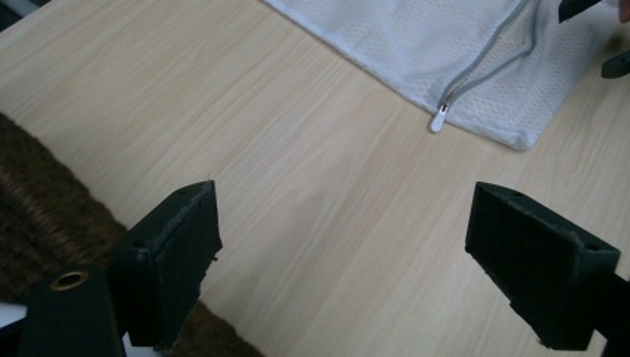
If I'm looking through this camera, how far away is the spot at [132, 326]?
(1) 93 millimetres
(2) 64 millimetres
(2) 64 millimetres
From the camera, how far is the spot at [390, 226]?
(1) 734 millimetres
(2) 436 millimetres
(3) 1236 millimetres
(4) 259 millimetres
(4) 259 millimetres
Camera-to-spot at [217, 139] range?
(1) 286 millimetres
(2) 135 millimetres
(1) 286 millimetres
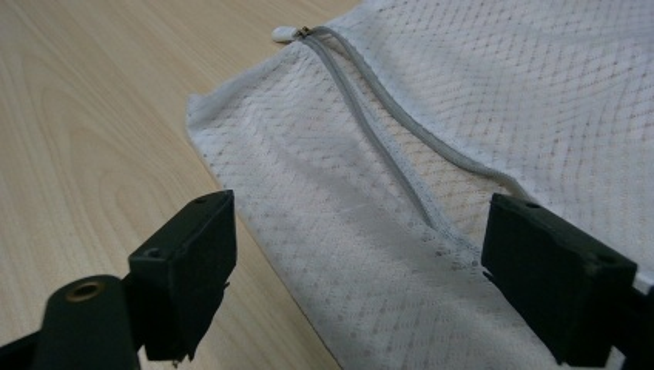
If I'm looking through this camera, how far away is the spot at [209, 233]?
(1) 42 millimetres
(2) 23 millimetres
(3) 76 millimetres
(4) 137 millimetres
(3) 76 millimetres
From the camera, how far is the spot at [212, 116]?
(1) 169 millimetres
(2) 295 millimetres
(1) 169 millimetres
Camera-to-spot at [355, 327] range?
(1) 115 millimetres
(2) 63 millimetres
(1) 115 millimetres
